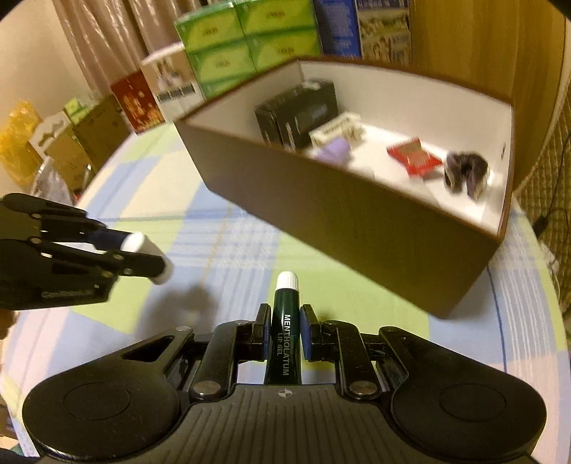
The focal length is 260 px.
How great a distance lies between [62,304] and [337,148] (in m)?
0.327

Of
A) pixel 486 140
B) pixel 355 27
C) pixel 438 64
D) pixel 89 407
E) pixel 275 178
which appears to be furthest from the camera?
pixel 438 64

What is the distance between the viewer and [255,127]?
0.370 meters

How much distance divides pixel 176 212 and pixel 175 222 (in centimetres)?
1.9

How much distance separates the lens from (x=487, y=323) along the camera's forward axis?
0.179 meters

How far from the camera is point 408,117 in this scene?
32.0 centimetres

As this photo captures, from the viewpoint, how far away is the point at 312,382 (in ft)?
0.616

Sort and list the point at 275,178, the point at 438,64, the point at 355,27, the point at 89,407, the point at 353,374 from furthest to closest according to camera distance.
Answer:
1. the point at 438,64
2. the point at 355,27
3. the point at 275,178
4. the point at 353,374
5. the point at 89,407

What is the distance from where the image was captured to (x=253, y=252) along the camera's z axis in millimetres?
286

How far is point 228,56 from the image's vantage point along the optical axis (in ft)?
1.380

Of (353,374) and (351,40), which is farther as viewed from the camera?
(351,40)

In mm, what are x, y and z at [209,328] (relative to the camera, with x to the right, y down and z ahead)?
(-72, 77, 237)

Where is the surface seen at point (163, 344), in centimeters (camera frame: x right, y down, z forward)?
(-4.1, 3.3, 7.9)

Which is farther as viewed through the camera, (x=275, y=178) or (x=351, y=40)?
(x=351, y=40)

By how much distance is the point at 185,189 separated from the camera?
38.3 cm

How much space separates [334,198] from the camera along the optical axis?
0.599ft

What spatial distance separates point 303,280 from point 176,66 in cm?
52.0

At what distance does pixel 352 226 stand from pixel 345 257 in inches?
2.02

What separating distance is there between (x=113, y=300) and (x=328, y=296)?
26.1 cm

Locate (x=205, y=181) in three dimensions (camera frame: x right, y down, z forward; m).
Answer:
(-0.111, -0.091, 0.351)

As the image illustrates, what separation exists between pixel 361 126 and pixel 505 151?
0.220 metres

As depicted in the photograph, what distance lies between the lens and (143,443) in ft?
0.114

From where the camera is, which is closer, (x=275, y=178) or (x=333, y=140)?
(x=275, y=178)
